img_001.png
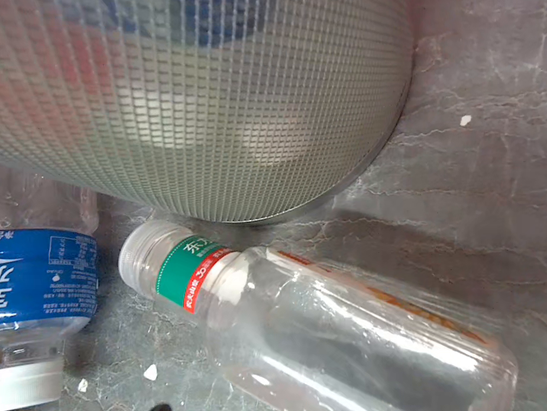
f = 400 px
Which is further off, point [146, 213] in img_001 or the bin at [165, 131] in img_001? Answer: Point [146, 213] in img_001.
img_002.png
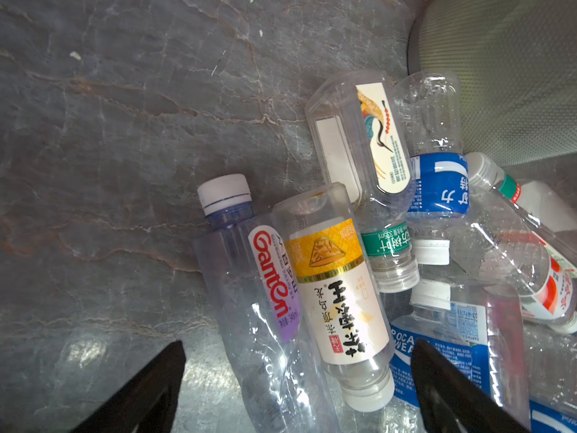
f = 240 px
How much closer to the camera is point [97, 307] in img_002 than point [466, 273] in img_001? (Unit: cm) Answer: 4.8 cm.
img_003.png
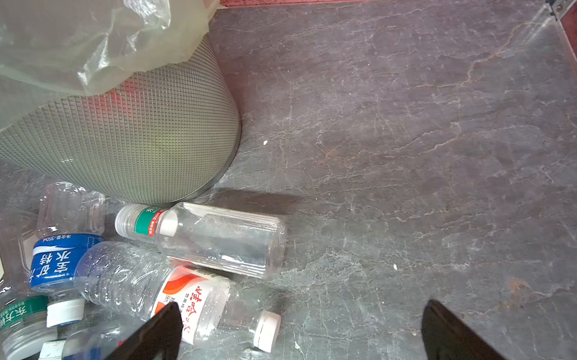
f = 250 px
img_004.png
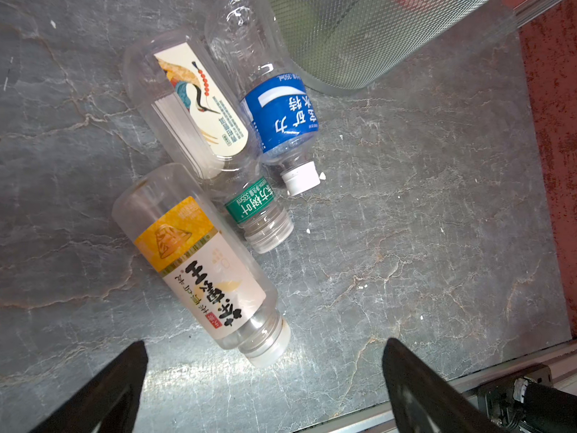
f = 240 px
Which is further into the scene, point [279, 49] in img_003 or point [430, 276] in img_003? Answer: Point [279, 49] in img_003.
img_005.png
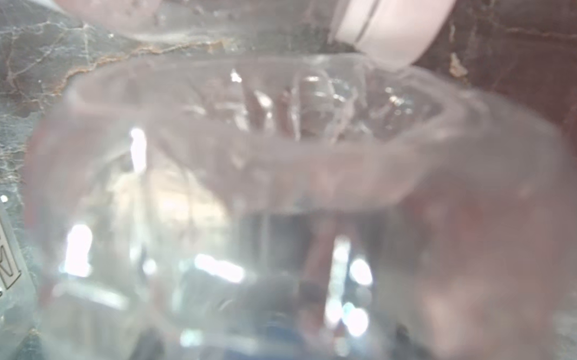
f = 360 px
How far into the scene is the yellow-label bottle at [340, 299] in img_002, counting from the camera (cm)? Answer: 15.8 cm.
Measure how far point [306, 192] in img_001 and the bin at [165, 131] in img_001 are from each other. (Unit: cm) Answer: 10.0 cm.
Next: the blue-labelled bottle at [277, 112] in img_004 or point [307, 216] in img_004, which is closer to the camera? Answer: The blue-labelled bottle at [277, 112] in img_004.
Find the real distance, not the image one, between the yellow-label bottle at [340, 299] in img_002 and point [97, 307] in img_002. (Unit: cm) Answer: 15.3 cm.
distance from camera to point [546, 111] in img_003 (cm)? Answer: 32.8 cm.
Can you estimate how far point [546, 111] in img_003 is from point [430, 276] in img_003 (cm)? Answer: 27.8 cm.
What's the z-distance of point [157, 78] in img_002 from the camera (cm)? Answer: 18.2 cm.
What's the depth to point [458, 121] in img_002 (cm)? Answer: 21.1 cm.
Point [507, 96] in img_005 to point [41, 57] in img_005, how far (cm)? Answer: 15.6 cm.
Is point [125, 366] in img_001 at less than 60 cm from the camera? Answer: Yes.
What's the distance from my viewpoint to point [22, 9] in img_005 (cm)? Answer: 11.6 cm.
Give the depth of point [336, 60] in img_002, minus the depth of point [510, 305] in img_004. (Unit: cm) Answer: -20.3 cm.
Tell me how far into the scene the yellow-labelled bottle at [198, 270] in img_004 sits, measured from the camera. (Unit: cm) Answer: 15.0 cm.
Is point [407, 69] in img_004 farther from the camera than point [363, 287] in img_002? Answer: Yes.
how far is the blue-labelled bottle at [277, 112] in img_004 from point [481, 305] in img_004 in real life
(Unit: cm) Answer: 41.9 cm.
